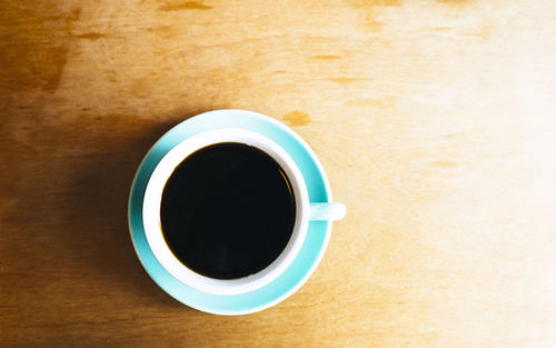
width of the black coffee in scene: 0.092 m.
the teal saucer @ (306,250) distance to camera: 0.375 m.
width across the white coffee cup @ (298,226): 0.103 m.
true distance the white coffee cup @ (298,226) to the black coffee @ (227,210): 0.062 m.
width across the teal saucer @ (306,250): 0.138 m.
